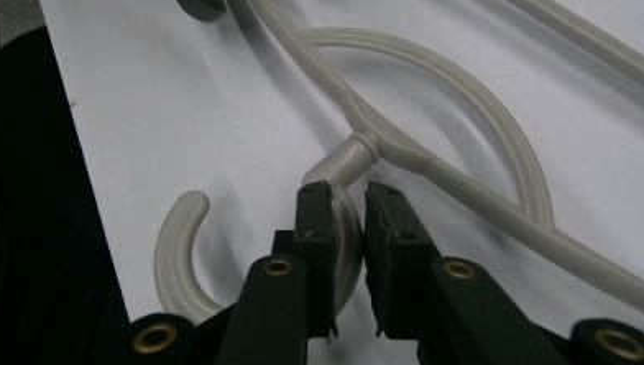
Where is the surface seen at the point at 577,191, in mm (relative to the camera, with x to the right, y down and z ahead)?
(96, 3, 137)

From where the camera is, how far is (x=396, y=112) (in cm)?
15.6

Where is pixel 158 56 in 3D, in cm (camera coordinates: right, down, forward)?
(-8.3, -6.4, 17.9)

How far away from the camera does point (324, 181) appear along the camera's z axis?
9.5cm

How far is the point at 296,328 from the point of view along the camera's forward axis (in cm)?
5.2

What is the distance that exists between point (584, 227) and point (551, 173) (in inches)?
0.89

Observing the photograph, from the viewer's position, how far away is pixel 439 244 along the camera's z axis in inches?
5.20

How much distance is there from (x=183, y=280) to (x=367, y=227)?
0.051 metres

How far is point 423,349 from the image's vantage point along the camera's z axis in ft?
0.239

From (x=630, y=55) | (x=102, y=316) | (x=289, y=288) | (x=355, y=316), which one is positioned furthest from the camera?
(x=102, y=316)

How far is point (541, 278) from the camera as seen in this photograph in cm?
12.5

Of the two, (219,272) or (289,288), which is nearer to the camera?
(289,288)

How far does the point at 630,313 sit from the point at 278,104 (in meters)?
0.147

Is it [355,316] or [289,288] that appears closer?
[289,288]

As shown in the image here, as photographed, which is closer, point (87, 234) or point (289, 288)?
point (289, 288)

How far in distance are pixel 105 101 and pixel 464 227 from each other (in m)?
0.171

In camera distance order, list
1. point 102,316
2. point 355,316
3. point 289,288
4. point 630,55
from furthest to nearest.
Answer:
point 102,316 > point 630,55 > point 355,316 > point 289,288

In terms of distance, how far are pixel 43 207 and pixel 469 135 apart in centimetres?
24.1

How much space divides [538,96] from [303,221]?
0.132 metres

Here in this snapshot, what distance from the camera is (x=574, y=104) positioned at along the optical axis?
15.2 cm

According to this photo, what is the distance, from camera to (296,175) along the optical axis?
0.481ft

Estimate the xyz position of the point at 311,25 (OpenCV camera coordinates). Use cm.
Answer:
(-0.5, -7.9, 17.9)

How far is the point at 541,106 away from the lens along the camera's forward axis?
153 mm
